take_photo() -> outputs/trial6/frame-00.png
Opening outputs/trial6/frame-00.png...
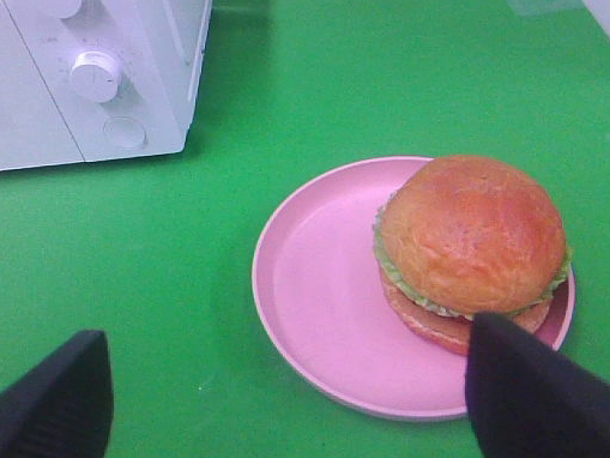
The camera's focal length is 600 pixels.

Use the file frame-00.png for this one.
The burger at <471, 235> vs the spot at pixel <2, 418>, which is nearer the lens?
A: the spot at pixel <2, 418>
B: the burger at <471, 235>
A: the spot at pixel <2, 418>

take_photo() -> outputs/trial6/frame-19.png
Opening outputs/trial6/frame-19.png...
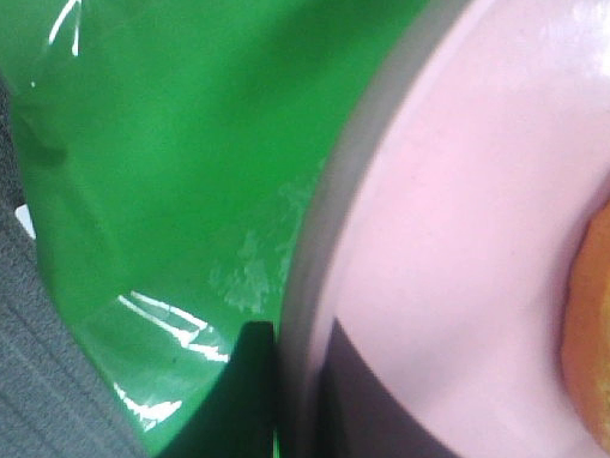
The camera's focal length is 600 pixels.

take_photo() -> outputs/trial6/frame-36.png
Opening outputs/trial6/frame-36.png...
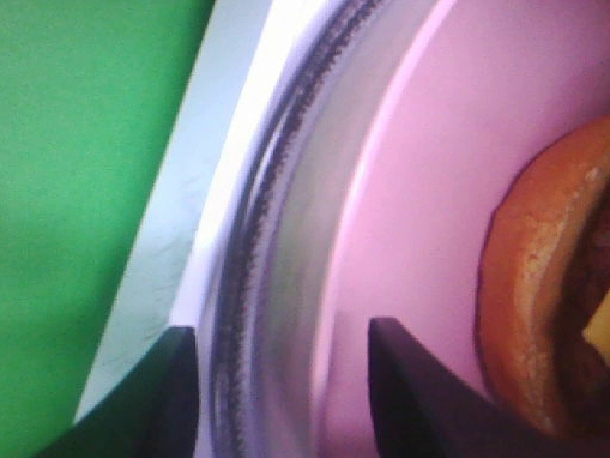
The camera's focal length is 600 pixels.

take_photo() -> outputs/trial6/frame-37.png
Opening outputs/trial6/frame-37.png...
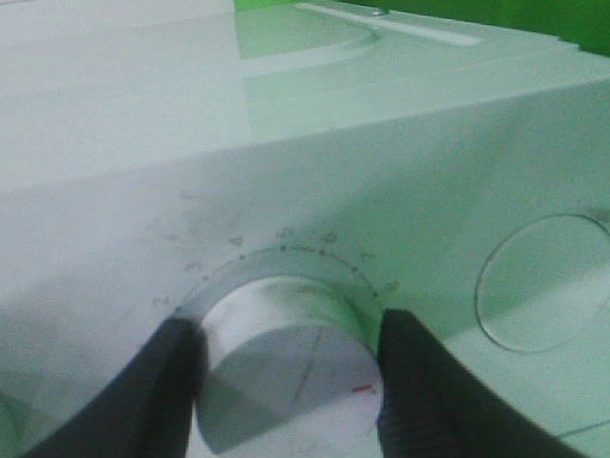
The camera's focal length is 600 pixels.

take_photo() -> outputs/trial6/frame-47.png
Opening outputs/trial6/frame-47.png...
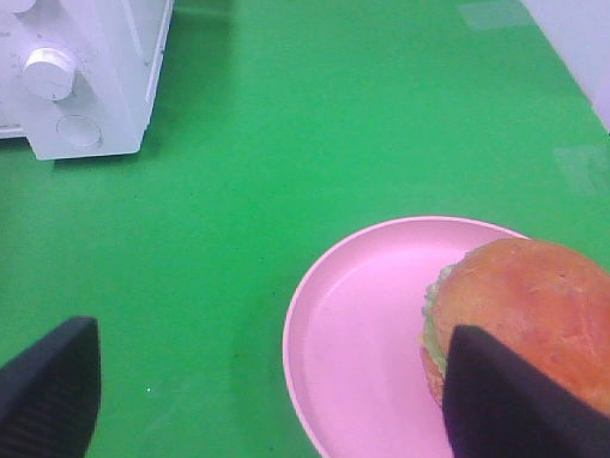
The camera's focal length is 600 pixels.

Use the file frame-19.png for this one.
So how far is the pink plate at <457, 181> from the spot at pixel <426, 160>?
1.1 centimetres

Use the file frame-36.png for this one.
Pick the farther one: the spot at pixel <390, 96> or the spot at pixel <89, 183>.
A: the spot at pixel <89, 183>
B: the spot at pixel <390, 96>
A: the spot at pixel <89, 183>

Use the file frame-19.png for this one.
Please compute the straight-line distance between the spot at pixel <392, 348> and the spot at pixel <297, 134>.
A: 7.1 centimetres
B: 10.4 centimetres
B: 10.4 centimetres

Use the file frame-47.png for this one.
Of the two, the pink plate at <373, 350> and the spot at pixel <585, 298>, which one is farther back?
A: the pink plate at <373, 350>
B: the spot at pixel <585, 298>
A: the pink plate at <373, 350>

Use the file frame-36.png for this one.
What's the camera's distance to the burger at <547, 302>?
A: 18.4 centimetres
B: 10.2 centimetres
A: 18.4 centimetres

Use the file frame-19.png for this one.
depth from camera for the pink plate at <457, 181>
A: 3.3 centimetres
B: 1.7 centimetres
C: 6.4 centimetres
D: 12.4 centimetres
D: 12.4 centimetres

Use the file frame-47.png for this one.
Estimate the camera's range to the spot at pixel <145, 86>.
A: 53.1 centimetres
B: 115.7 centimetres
A: 53.1 centimetres

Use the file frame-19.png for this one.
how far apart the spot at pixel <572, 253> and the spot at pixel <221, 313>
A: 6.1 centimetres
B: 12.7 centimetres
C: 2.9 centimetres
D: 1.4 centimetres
B: 12.7 centimetres

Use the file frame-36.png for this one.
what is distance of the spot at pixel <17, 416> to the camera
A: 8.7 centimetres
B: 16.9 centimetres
B: 16.9 centimetres

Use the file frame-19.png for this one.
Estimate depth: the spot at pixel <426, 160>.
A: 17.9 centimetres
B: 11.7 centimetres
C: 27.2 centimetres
B: 11.7 centimetres

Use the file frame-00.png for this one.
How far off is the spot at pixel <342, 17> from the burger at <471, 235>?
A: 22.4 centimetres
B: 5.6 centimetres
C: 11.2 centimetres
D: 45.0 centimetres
D: 45.0 centimetres

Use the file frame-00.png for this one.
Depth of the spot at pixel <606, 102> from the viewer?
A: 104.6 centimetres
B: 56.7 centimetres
B: 56.7 centimetres

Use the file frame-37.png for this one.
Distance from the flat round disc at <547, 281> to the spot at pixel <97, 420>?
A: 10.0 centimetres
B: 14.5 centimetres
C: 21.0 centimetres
A: 10.0 centimetres

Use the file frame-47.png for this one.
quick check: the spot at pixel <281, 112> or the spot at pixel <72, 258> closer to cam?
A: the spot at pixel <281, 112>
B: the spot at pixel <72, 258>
B: the spot at pixel <72, 258>

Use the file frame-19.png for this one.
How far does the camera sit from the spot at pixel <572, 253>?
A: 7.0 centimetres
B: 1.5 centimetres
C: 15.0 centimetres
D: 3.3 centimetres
C: 15.0 centimetres

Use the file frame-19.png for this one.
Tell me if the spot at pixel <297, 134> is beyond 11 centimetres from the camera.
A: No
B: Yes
B: Yes

